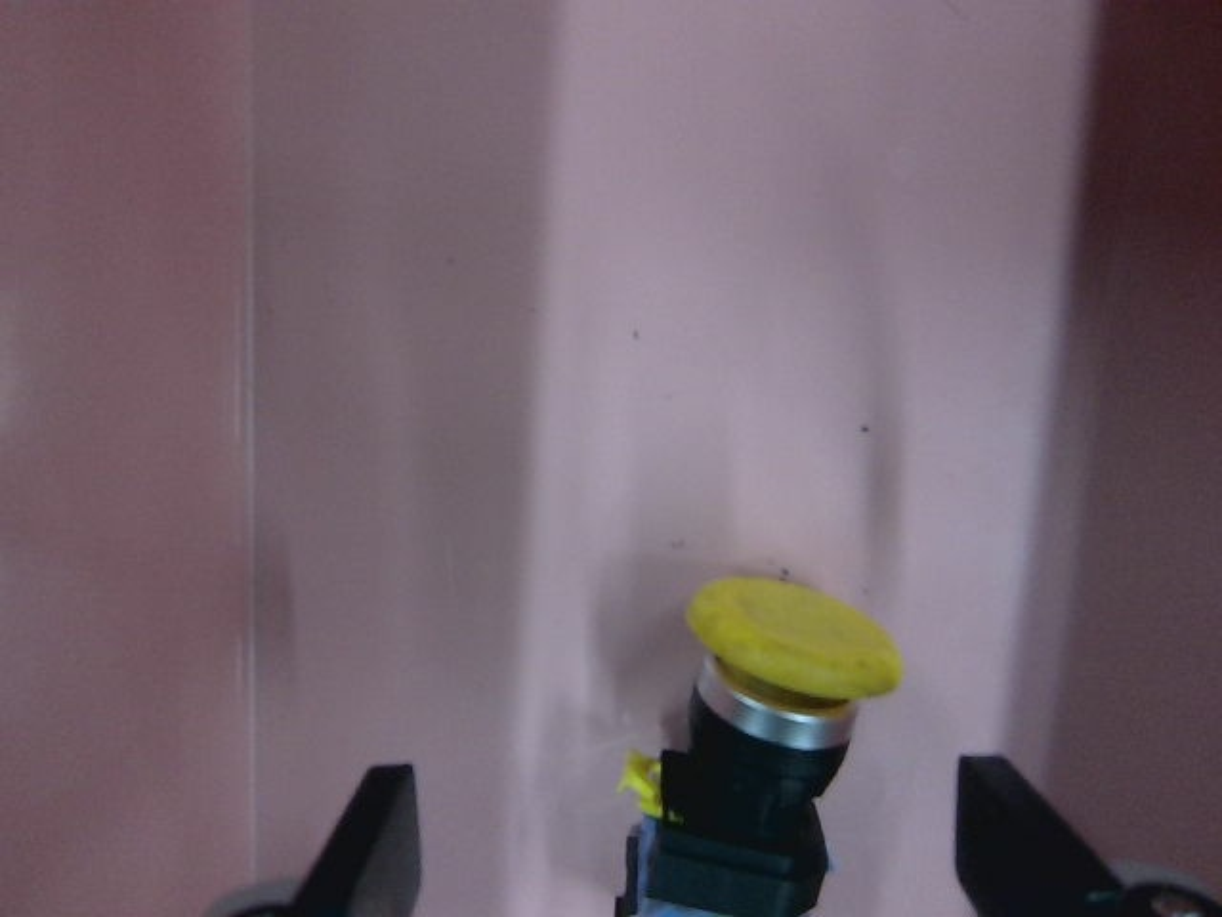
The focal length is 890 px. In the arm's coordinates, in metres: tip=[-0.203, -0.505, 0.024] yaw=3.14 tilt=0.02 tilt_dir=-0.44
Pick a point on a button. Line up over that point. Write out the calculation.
Button: at (776, 746)
Where the gripper would land: (679, 771)
Gap right in the image ≈ 0.016 m
Gap up in the image ≈ 0.010 m
Image right, in the arm's axes = (cos(yaw), sin(yaw)) = (cos(3.14), sin(3.14)) = (-1.000, 0.002)
Image up, in the arm's axes = (-sin(yaw), cos(yaw)) = (-0.002, -1.000)
Move = gap right · image right + gap up · image up = 0.016 · (-1.000, 0.002) + 0.010 · (-0.002, -1.000) = (-0.016, -0.010) m
New position = tip + move = (-0.203, -0.505) + (-0.016, -0.010) = (-0.219, -0.515) m
Distance to move = √((-0.016)² + (-0.010)²) = 0.019 m
Lined up before the move (within 0.02 m)? 0.019 < 0.02, so yes
